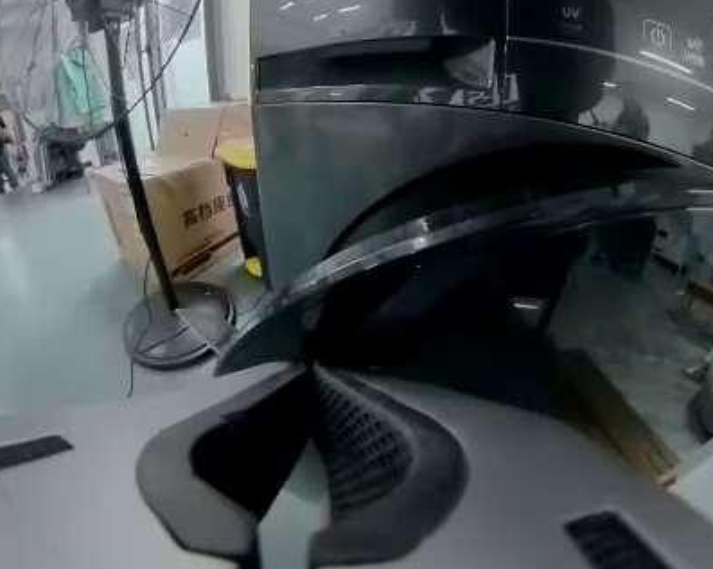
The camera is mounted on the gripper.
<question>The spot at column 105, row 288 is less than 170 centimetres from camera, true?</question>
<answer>Yes.</answer>
